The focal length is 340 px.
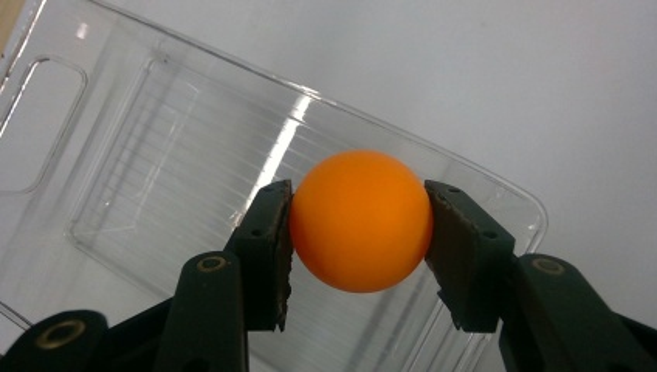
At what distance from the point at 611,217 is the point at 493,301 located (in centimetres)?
17.8

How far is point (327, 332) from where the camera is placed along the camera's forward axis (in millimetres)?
216

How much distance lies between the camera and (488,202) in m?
0.204

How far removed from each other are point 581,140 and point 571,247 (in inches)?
2.50

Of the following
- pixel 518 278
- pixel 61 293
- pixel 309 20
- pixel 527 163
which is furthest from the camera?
pixel 61 293

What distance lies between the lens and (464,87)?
8.25 inches

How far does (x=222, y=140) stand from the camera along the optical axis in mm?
235

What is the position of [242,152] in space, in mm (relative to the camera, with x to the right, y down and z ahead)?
(-59, -23, 232)

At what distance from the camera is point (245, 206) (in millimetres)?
230

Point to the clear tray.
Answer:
[233,155]

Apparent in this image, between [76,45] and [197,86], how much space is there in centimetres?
11.4

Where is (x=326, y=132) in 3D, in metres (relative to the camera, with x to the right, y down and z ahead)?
(-0.002, -0.036, 0.223)

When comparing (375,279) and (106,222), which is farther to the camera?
(106,222)

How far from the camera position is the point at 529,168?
0.661 feet

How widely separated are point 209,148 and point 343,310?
0.143 meters

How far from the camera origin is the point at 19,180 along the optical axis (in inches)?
10.40

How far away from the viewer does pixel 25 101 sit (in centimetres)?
27.0

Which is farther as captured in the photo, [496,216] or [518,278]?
[496,216]
